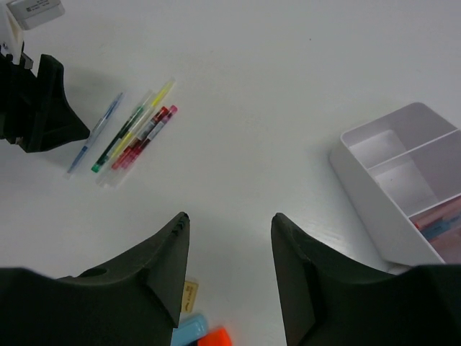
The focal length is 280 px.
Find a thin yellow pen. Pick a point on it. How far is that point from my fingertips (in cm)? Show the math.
Where the fingertips would meet: at (230, 219), depth ≈ 14.9 cm
Thin yellow pen: at (163, 91), depth ≈ 40.6 cm
Ahead = object depth - fingertip depth = 40.6 - 14.9 = 25.7 cm
Right of the fingertips ≈ -9.9 cm
Down from the fingertips ≈ -14.2 cm
Distance = √(ahead² + right² + down²) = √(25.7² + (-9.9)² + (-14.2)²) = 31.0 cm
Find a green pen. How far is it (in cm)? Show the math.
Pixel: (145, 102)
Edge pixels: (93, 171), (153, 92)
Size in pixels = √((153 - 93)² + (171 - 92)²) = 99 px
Actual size ≈ 13.9 cm
Depth = focal length · actual size / size in pixels = 280 · 13.9 / 99 = 39.3 cm
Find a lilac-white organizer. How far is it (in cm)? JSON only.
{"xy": [399, 171], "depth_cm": 33.5}
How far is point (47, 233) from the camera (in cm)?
37.9
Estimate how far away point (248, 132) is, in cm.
37.7
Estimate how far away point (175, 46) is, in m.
0.43
